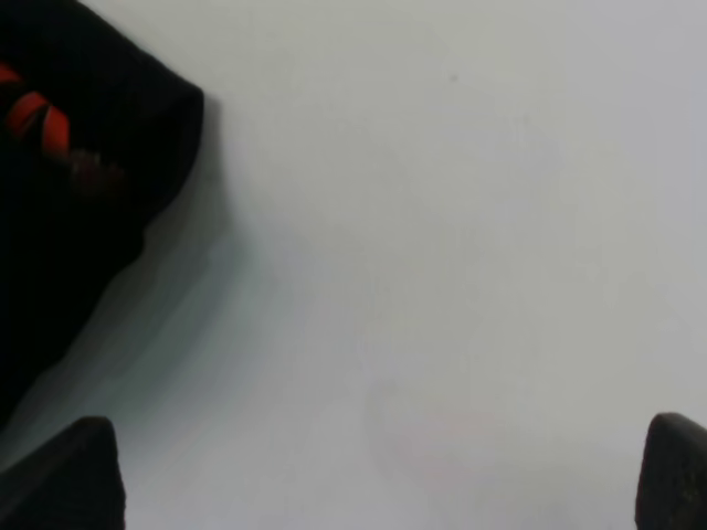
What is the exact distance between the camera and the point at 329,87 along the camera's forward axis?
209mm

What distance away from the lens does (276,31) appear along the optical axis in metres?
0.213

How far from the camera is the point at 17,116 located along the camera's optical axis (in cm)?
20.1

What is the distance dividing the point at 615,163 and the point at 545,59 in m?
0.037

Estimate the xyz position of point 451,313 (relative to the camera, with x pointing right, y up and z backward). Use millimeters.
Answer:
(30, -13, -197)

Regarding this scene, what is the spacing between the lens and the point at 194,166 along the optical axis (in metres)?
0.216

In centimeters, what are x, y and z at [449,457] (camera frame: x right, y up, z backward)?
(2.9, -5.5, -19.5)

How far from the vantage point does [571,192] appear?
0.193m

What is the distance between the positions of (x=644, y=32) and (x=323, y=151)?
99mm

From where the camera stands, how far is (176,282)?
215 mm

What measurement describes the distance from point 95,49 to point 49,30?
1.6 centimetres

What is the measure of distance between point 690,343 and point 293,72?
14.1cm

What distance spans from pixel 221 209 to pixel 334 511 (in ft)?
0.327

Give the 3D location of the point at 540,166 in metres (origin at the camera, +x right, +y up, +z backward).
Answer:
(0.055, 0.030, -0.195)

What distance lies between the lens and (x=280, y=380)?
0.206 meters

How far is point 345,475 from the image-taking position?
0.201 m

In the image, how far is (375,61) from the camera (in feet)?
0.677

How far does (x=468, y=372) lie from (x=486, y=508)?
0.127ft
